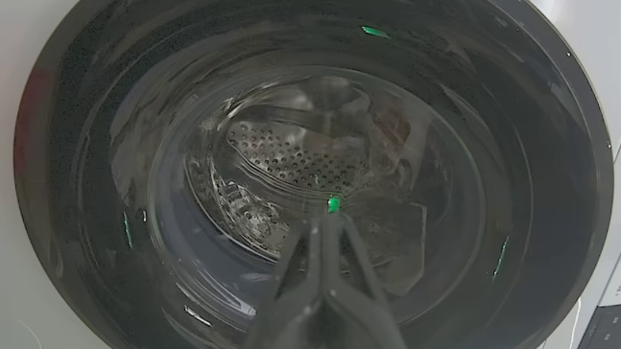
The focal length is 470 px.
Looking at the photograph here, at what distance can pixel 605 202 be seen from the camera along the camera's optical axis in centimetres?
36.6

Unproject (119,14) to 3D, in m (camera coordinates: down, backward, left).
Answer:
(-0.109, -0.331, 0.130)

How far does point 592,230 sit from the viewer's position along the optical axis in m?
0.376

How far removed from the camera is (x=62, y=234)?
0.436m

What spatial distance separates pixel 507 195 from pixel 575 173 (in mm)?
56

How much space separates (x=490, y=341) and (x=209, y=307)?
0.952 ft

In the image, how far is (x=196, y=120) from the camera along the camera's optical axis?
41.2 cm

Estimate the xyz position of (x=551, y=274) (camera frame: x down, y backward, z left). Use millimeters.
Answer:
(89, -404, -214)

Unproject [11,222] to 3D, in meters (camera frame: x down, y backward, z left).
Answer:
(0.050, -0.491, 0.306)

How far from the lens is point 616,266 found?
45.2cm

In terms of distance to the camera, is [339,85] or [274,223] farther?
[274,223]

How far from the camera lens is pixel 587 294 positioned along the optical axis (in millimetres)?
471

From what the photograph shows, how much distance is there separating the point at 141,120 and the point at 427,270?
0.996 feet

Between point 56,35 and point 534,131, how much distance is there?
0.355 meters

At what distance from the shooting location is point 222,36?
342 millimetres

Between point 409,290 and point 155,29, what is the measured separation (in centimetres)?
34.2

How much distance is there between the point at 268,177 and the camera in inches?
18.79

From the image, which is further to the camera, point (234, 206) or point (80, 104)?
point (234, 206)

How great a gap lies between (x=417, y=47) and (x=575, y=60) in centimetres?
10.8

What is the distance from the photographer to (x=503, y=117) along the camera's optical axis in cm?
35.2
